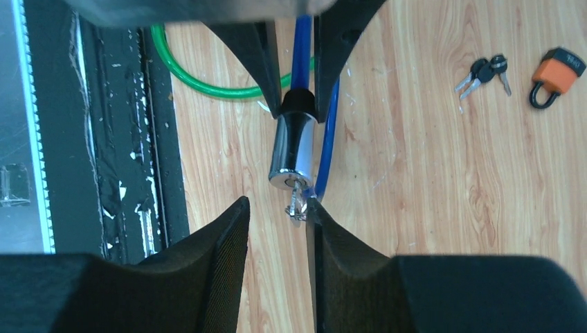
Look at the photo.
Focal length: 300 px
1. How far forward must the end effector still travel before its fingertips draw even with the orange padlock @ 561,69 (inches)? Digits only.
10
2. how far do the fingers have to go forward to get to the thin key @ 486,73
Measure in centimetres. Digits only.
24
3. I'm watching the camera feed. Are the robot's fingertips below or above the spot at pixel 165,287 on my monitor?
above
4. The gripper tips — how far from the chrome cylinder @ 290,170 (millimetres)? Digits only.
18
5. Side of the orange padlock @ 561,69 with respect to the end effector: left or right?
right
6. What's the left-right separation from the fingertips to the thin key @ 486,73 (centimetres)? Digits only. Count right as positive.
25
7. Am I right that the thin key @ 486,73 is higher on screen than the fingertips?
yes
